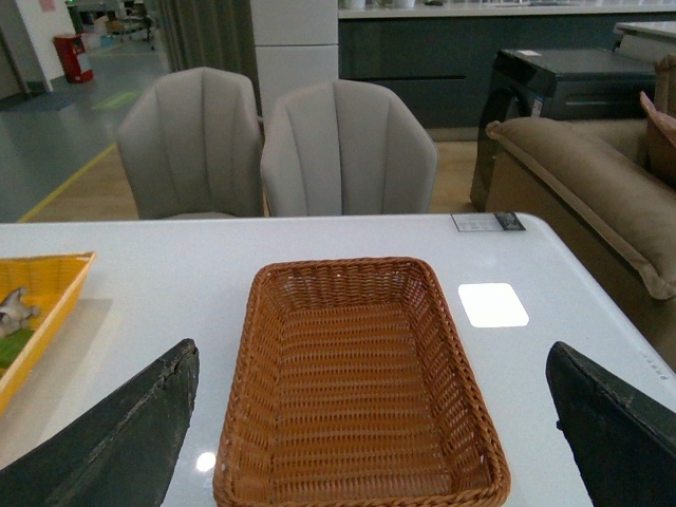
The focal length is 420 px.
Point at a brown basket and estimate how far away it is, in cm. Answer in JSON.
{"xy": [338, 264], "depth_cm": 59.2}
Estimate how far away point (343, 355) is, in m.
0.53
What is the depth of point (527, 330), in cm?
58.1
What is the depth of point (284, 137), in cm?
105.8
